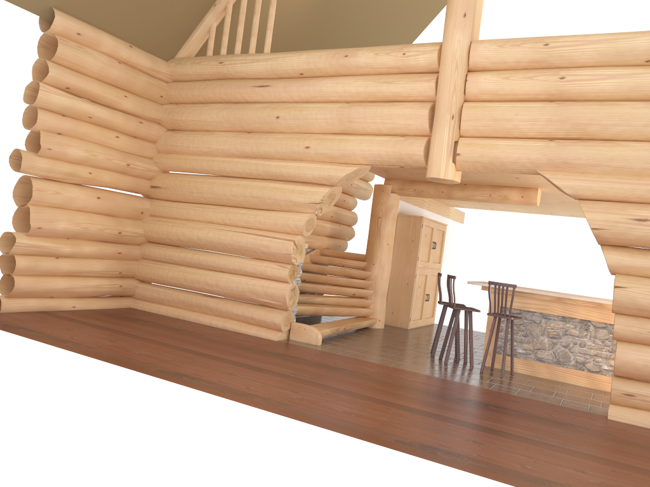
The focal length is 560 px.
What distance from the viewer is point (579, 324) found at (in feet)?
26.8

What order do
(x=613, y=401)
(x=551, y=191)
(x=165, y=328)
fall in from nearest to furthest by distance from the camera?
1. (x=613, y=401)
2. (x=165, y=328)
3. (x=551, y=191)

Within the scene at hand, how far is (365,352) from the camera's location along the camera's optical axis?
8.44 metres

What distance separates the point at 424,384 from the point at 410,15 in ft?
32.1

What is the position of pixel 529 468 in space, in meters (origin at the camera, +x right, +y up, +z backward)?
(1.58, -1.75, -4.36)

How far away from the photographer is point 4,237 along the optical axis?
8.07m

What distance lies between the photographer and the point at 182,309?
9.45 metres

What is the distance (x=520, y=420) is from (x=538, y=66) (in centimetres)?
433

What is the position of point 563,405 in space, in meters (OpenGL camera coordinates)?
(2.83, -1.92, -6.67)

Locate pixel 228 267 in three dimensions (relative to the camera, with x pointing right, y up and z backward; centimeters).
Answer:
(-154, -38, -903)

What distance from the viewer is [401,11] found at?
13093mm

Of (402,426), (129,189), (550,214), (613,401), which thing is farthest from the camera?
(550,214)

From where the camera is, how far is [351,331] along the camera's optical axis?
10.4 metres

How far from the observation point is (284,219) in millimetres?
8680

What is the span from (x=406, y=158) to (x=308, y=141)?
62.8 inches

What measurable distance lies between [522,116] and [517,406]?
351cm

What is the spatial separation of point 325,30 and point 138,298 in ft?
22.1

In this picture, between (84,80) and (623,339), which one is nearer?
(623,339)

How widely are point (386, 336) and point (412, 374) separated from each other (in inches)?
122

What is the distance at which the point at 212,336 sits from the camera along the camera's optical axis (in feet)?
26.8

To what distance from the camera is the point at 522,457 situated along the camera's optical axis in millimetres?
4605

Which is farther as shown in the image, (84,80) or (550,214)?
(550,214)
